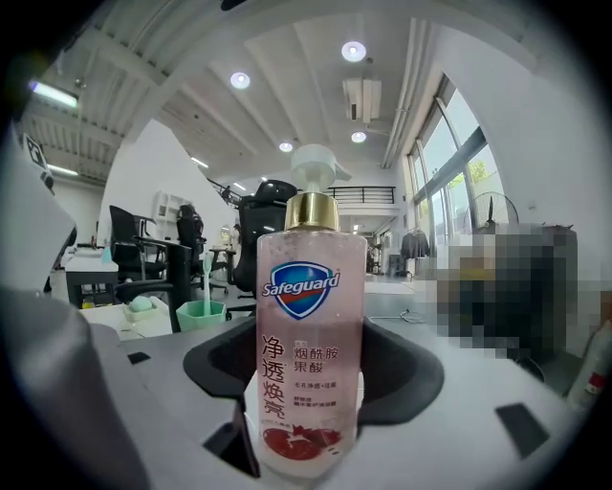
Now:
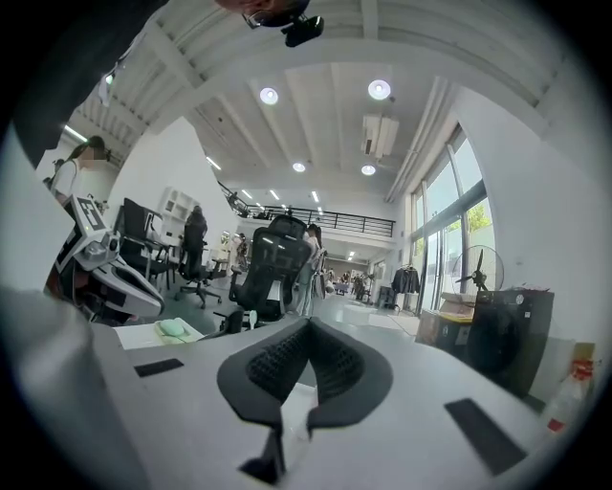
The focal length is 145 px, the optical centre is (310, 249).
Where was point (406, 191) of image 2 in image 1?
[402, 154]
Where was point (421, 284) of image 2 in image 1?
[430, 246]
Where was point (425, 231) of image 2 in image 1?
[427, 191]
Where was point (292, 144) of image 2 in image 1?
[274, 125]
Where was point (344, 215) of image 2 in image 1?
[342, 189]
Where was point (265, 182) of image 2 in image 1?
[255, 170]
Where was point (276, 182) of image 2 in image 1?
[267, 167]
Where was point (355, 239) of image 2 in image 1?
[356, 211]
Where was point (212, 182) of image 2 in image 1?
[202, 180]
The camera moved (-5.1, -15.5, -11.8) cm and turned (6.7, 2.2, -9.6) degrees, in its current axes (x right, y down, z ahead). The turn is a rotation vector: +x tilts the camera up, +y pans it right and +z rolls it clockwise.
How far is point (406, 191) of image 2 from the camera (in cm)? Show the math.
In image 1: (402, 154)
Lens distortion: too large to triangulate
Estimated depth ≈ 538.4 cm
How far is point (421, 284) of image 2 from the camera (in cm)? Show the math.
In image 1: (430, 246)
Lens distortion: too large to triangulate
Estimated depth ≈ 380.9 cm
